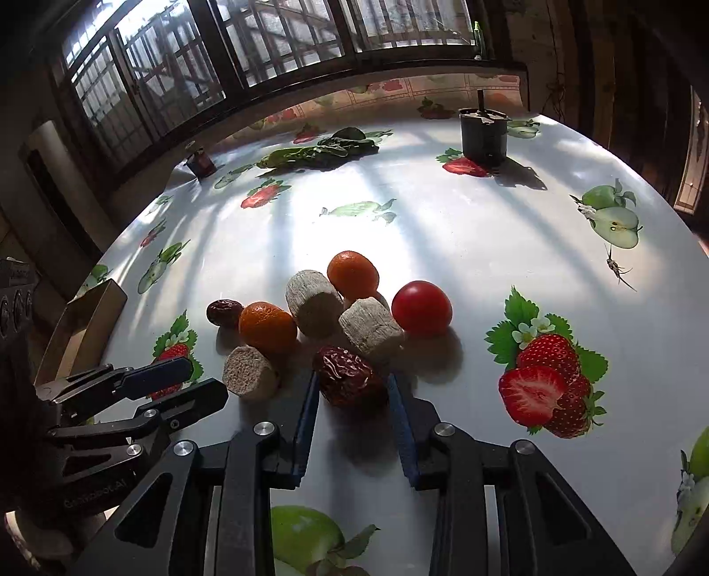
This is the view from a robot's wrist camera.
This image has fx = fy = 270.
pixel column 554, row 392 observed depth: 0.106 m
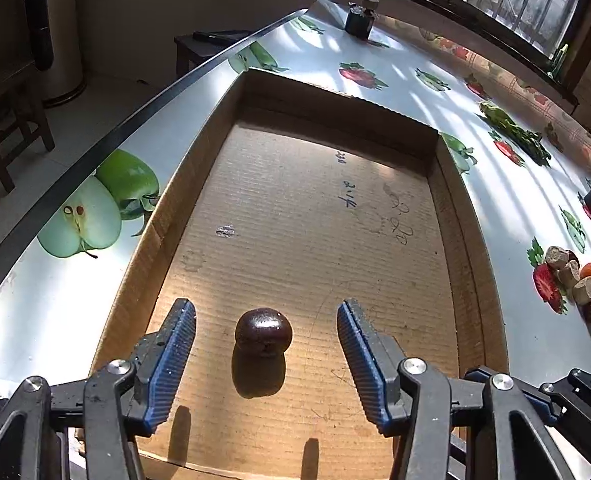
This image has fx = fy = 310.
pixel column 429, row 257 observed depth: 0.227 m
